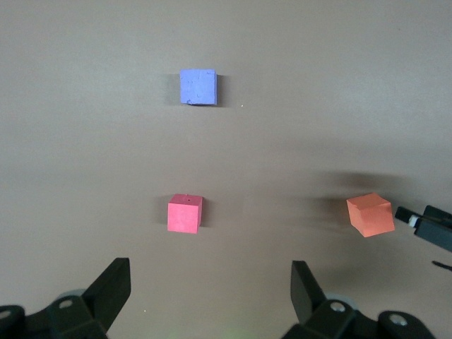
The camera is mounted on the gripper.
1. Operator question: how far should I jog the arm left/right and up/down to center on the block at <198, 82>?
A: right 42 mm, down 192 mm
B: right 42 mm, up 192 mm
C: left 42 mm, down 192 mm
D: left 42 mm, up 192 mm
D
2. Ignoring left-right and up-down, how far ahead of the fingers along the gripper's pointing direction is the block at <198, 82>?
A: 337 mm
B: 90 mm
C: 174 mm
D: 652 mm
A
